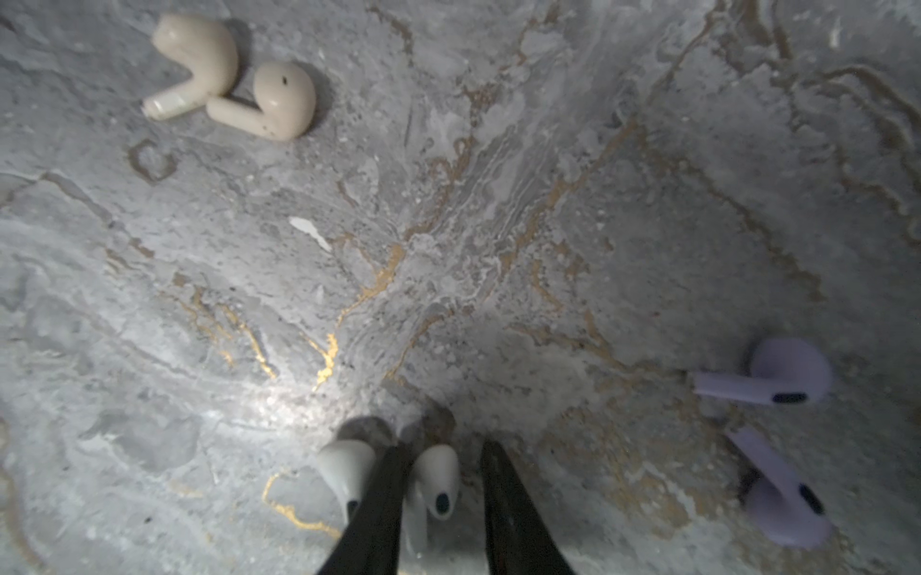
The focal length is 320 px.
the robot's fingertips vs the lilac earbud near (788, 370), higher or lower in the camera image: Lower.
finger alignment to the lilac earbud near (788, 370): 0.093 meters to the right and 0.029 meters up.
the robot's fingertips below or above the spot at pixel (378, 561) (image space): Above.
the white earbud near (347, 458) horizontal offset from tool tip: 0.026 meters to the left.
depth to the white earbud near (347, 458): 0.088 meters.
